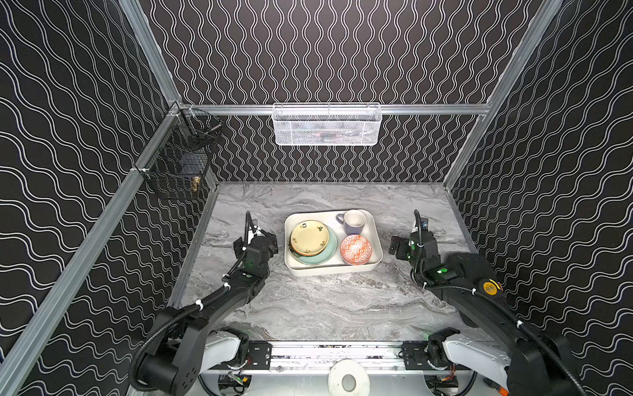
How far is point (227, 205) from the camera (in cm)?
114.0
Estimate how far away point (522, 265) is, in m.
0.797
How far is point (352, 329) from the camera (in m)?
0.810
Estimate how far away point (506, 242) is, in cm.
86.5
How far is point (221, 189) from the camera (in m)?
1.211
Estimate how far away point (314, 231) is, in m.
0.994
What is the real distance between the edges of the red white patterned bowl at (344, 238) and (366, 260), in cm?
11.7
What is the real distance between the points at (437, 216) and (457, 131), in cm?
37.2
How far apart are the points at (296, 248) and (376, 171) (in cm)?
57.6
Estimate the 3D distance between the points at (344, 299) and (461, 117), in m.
0.850
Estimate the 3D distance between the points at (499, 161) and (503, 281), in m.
0.437
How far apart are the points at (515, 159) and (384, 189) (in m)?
0.512
